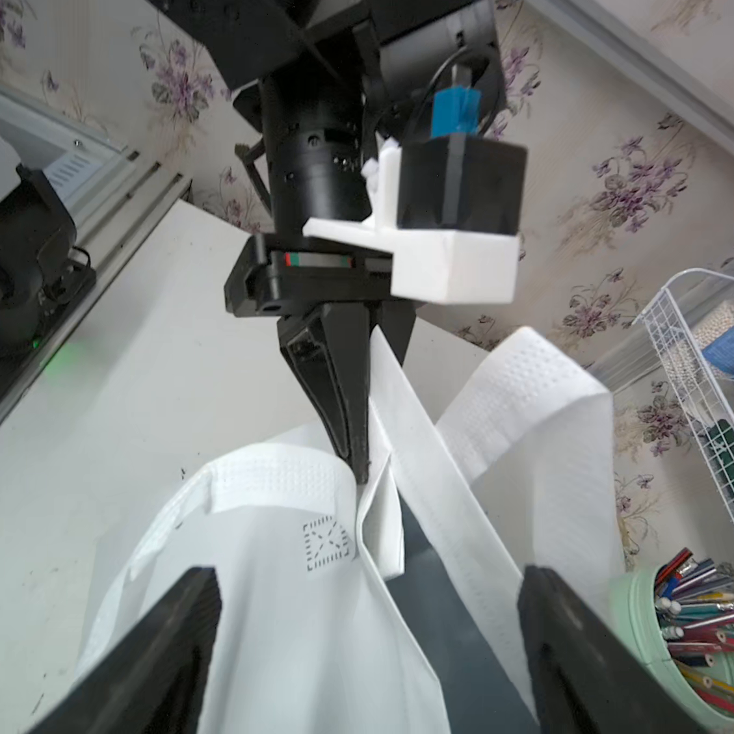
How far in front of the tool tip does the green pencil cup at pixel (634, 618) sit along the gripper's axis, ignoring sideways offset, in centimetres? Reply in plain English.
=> The approach depth from the fingertips to the green pencil cup at pixel (634, 618) is about 16.0 cm.
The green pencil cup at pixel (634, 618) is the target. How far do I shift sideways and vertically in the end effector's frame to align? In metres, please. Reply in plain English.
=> The sideways and vertical offset from the gripper's axis to the green pencil cup at pixel (634, 618) is 0.215 m right and 0.254 m down.
